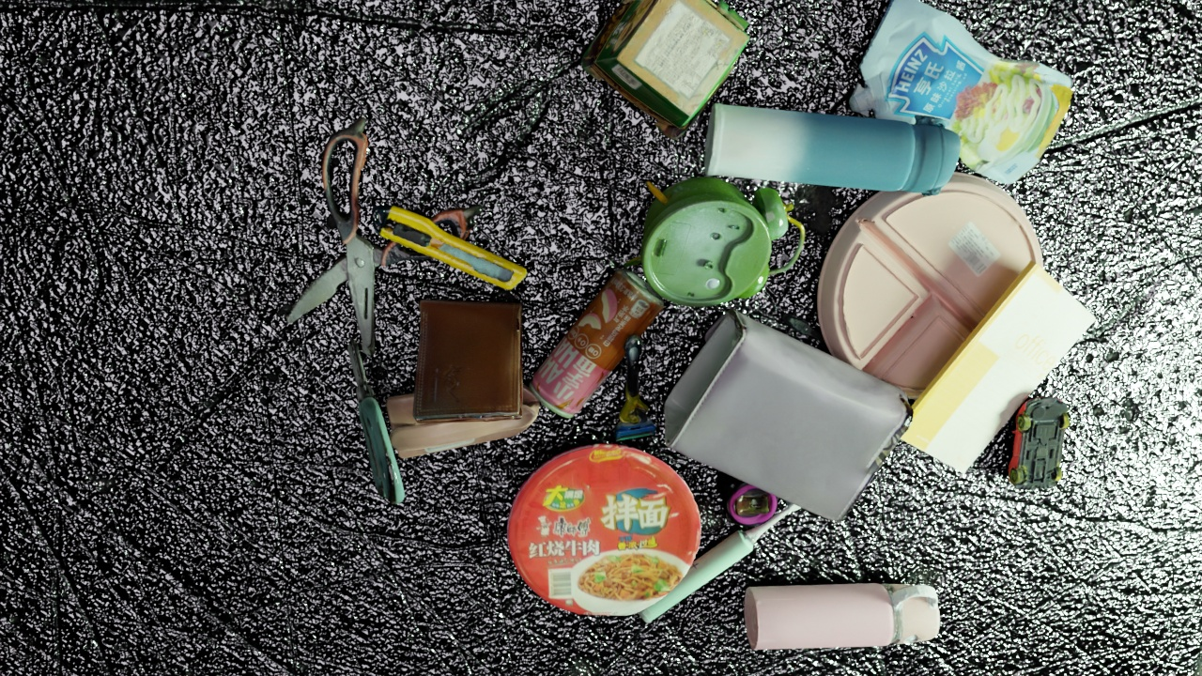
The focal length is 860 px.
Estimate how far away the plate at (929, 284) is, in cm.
83.7
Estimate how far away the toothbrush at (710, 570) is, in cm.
92.4
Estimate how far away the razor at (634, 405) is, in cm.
84.1
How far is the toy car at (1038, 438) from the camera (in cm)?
89.7
